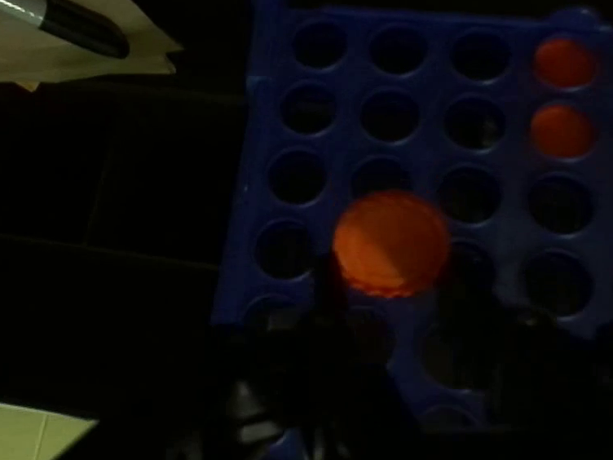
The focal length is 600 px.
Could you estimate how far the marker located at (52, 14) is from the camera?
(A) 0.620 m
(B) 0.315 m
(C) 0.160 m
B
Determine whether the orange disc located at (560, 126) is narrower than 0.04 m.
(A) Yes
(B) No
A
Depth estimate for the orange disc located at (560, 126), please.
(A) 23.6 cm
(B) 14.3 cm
A
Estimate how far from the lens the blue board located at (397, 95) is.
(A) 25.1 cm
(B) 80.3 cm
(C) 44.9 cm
A
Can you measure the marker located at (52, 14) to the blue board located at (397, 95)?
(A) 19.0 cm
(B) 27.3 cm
A
